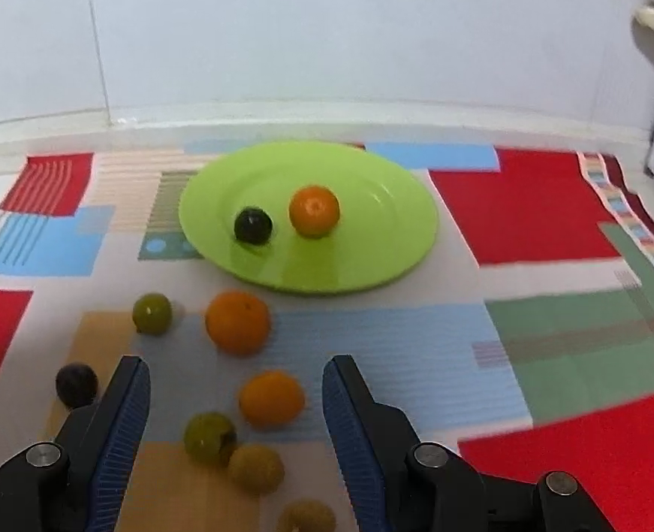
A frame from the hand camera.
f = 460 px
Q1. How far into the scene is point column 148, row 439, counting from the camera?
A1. about 22.9 centimeters

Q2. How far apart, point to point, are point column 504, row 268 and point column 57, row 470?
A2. about 36.0 centimeters

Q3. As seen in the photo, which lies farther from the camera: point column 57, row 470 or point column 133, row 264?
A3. point column 133, row 264

